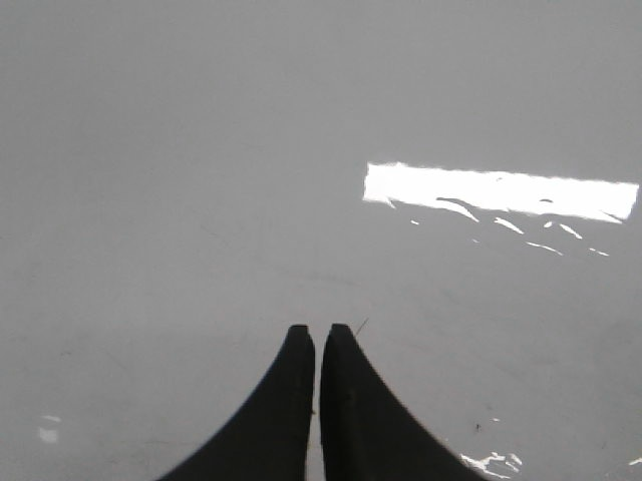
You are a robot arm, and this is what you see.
Depth reading at the point at (x=220, y=66)?
Answer: 269mm.
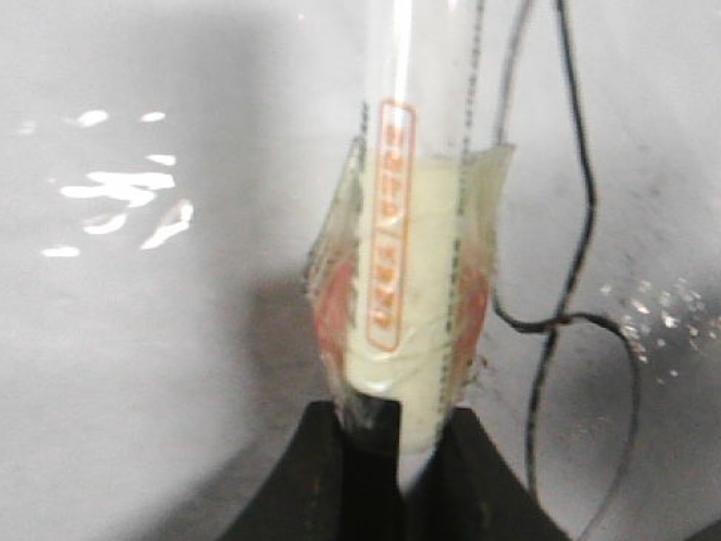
Depth reading at the point at (x=286, y=21)?
Answer: 126mm.
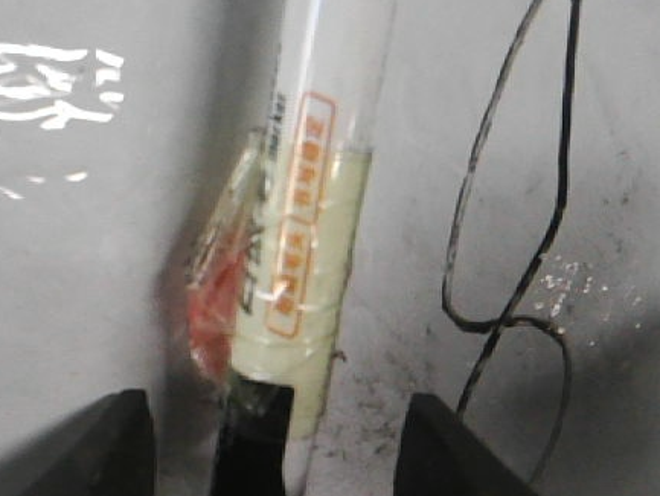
Depth reading at the point at (x=601, y=84)?
Answer: 176mm.
